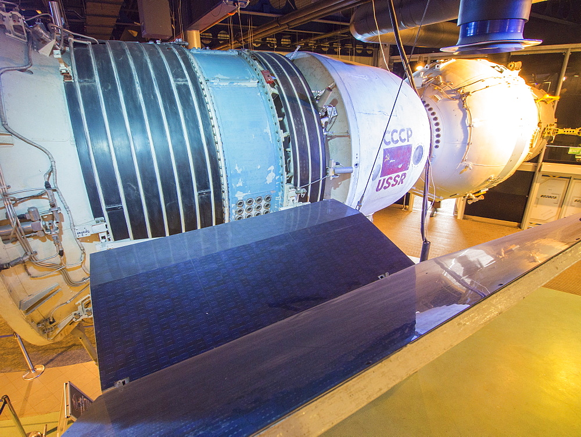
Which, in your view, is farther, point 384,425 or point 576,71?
point 576,71

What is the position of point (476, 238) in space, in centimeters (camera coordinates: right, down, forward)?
(406, 45, 687)

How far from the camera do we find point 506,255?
1.37 m

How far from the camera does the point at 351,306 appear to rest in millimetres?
1053

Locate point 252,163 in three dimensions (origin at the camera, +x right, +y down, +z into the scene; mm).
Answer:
(-263, -381, 2164)

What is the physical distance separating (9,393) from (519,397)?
4628 mm

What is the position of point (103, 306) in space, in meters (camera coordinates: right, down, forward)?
(-0.60, 0.28, 1.00)

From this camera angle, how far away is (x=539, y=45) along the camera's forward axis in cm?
654

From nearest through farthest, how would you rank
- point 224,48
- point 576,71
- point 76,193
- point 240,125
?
point 76,193 → point 240,125 → point 576,71 → point 224,48

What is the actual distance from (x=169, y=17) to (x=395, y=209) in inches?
273

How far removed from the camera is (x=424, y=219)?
305 cm

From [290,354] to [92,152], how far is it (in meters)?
1.64

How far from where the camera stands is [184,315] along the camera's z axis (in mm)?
1032

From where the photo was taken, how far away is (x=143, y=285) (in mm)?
1100

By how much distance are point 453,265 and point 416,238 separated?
19.1ft

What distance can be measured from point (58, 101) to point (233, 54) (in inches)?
50.7

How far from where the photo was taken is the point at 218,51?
2467 mm

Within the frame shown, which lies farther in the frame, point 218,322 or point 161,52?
point 161,52

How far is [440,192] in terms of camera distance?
15.3ft

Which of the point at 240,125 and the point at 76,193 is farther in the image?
the point at 240,125

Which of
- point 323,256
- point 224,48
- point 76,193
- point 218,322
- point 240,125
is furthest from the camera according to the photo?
point 224,48

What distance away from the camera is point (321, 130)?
2.44m

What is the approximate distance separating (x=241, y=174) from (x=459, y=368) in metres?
1.63
